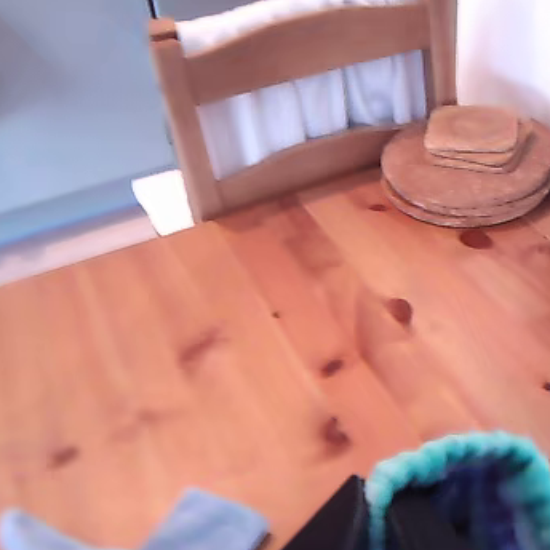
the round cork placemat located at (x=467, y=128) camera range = 79 centimeters
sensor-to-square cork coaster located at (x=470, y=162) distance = 76 centimeters
